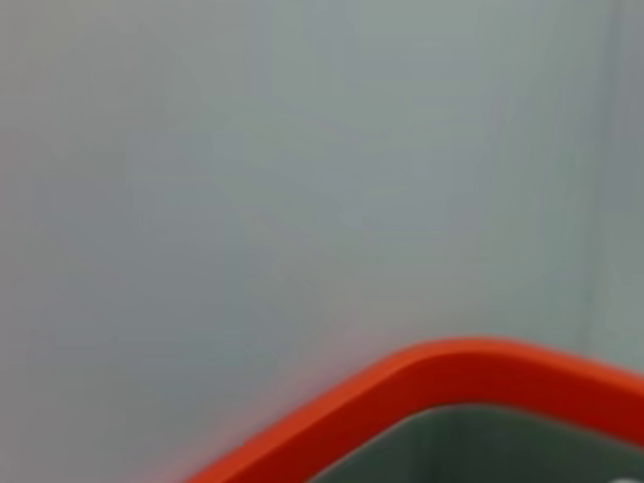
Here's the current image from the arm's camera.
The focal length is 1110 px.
[INFO] the point at (319, 44) distance from lens: 33cm
[INFO] the point at (202, 308) distance from lens: 32cm
[INFO] the point at (163, 86) distance from lens: 29cm
[INFO] the point at (425, 30) distance from lens: 37cm
[INFO] the point at (483, 28) distance from lens: 39cm
[INFO] the point at (304, 447) distance from lens: 36cm
[INFO] lens-to-point at (472, 289) distance: 44cm
[INFO] distance between the point at (202, 308) and the point at (425, 30): 12cm
